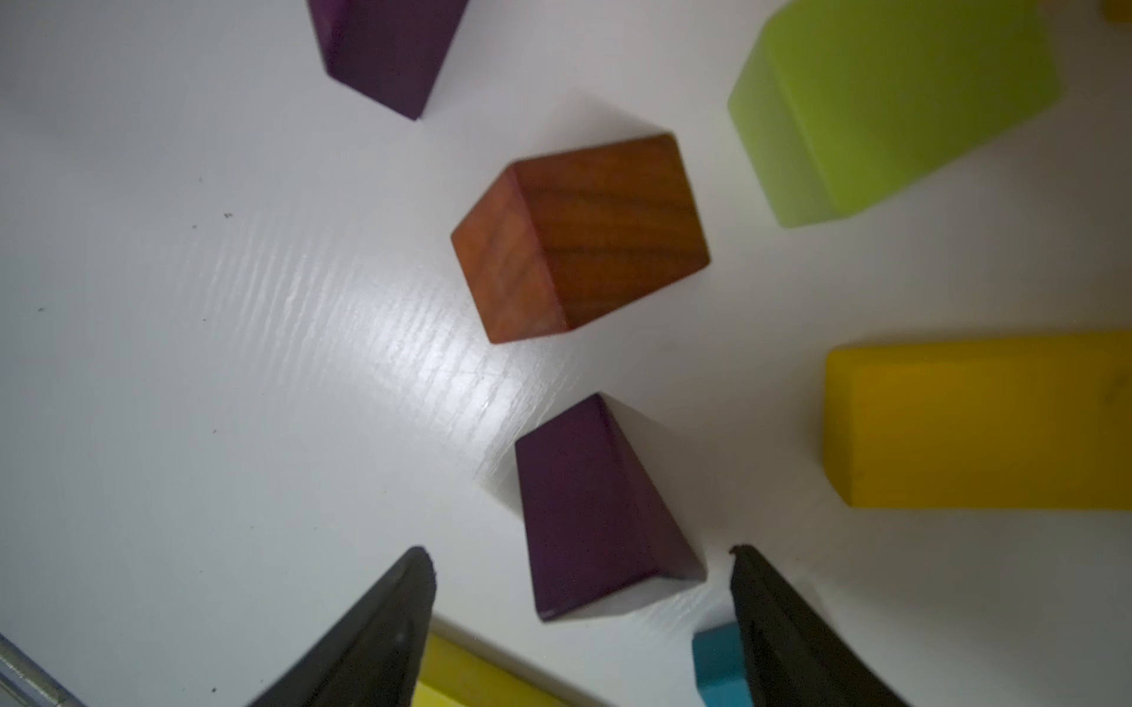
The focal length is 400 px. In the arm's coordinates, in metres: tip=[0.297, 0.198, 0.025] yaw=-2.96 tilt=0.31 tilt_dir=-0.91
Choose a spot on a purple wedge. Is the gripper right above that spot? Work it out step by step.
Purple wedge: pixel (594, 508)
Where the gripper would land: (577, 572)
Error right in the picture ≈ 0.004 m
Error up in the picture ≈ 0.016 m
Picture right, in the arm's axes = (cos(yaw), sin(yaw)) = (cos(-2.96), sin(-2.96)) = (-0.984, -0.181)
Picture up, in the arm's axes = (-sin(yaw), cos(yaw)) = (0.181, -0.984)
Move = error right × picture right + error up × picture up = 0.004 × (-0.984, -0.181) + 0.016 × (0.181, -0.984) = (-0.001, -0.016) m
Goal = tip + move = (0.297, 0.198) + (-0.001, -0.016) = (0.296, 0.182) m
Distance to move = √((-0.001)² + (-0.016)²) = 0.016 m
Lined up (within 0.02 m)? 0.016 < 0.02, so yes
